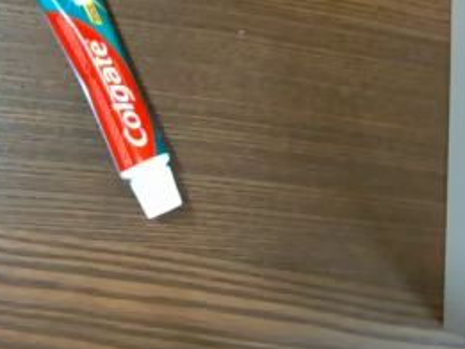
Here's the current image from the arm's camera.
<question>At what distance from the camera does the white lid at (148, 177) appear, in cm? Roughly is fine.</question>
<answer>Approximately 24 cm.</answer>
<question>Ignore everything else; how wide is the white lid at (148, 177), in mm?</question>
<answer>Approximately 17 mm.</answer>
